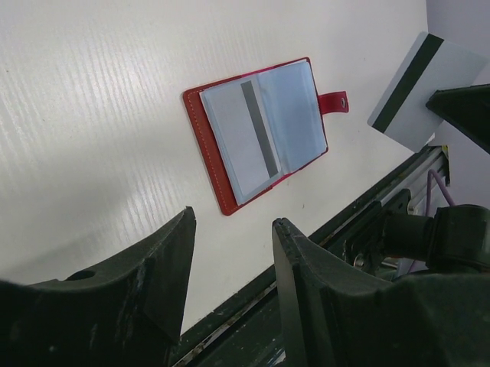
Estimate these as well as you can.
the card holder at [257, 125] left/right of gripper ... right
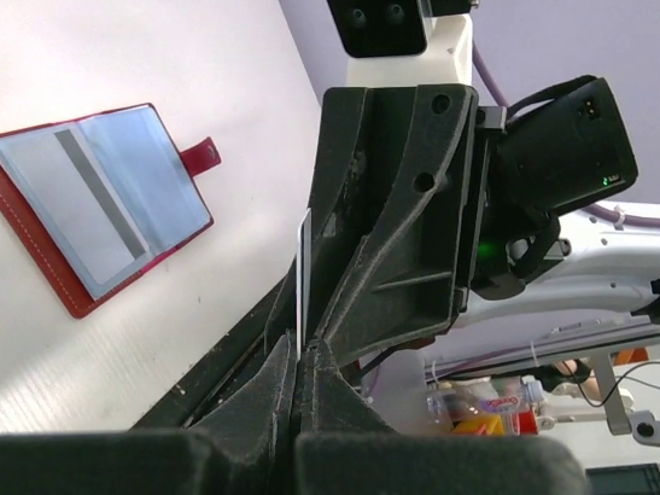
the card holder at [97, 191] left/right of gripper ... left
